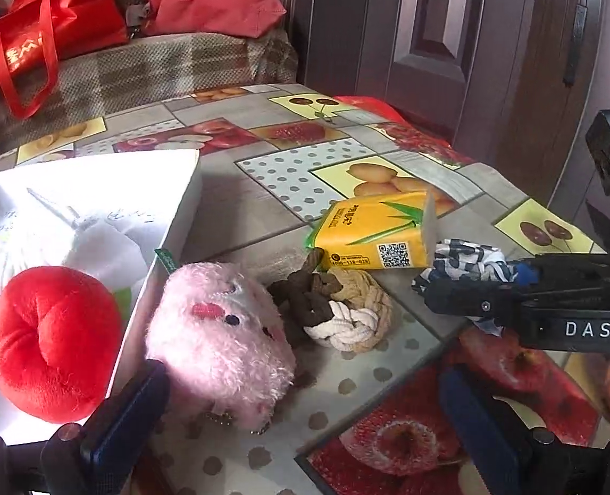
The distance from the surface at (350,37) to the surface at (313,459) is 91 cm.
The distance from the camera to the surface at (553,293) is 12 cm.
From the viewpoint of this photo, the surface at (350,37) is 74 cm away.
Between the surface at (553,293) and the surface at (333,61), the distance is 82 cm.
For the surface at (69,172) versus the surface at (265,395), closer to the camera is the surface at (265,395).
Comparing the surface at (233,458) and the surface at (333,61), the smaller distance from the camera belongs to the surface at (233,458).
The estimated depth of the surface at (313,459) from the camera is 12 cm.
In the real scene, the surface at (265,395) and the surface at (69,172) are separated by 26 cm, point to point.
